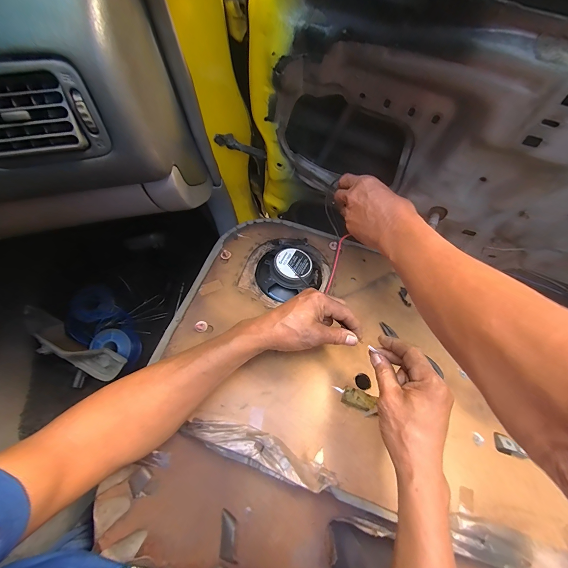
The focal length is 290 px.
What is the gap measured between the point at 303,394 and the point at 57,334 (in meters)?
0.616

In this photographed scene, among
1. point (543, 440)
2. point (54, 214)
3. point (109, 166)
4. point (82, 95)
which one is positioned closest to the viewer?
point (543, 440)

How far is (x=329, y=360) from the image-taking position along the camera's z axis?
1.445ft

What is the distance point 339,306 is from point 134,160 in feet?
0.899

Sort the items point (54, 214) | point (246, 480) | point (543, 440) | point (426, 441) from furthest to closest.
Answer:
point (246, 480)
point (54, 214)
point (426, 441)
point (543, 440)

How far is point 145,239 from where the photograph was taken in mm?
782

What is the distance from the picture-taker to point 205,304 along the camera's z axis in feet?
1.522

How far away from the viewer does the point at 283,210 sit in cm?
61.6

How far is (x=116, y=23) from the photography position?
213 mm

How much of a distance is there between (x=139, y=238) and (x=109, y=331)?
248 mm

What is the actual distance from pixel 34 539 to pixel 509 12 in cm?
78.9

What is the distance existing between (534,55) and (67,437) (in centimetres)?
53.1

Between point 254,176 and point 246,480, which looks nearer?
point 246,480

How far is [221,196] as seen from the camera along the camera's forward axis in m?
0.621

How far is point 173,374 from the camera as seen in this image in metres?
0.328

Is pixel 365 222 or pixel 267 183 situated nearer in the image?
pixel 365 222

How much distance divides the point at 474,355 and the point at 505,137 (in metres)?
0.249

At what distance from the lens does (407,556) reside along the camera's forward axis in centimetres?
26.1

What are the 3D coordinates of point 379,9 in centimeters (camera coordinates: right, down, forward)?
(8.9, -25.5, 26.9)

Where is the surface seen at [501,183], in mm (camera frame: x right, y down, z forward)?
(273, -126, 363)

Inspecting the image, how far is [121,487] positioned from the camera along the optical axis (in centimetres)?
33.6

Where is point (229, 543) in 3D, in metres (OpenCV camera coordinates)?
(-0.064, 0.303, 0.338)

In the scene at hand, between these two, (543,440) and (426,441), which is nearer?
(543,440)
